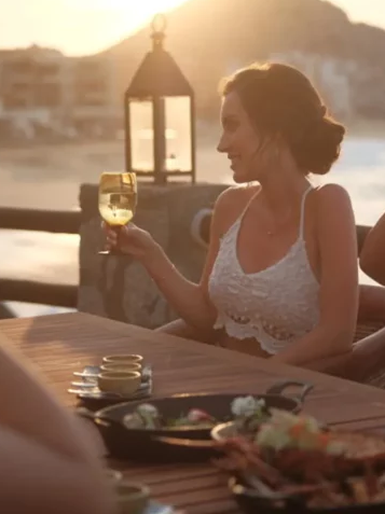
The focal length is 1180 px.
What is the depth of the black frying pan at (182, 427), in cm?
200.6
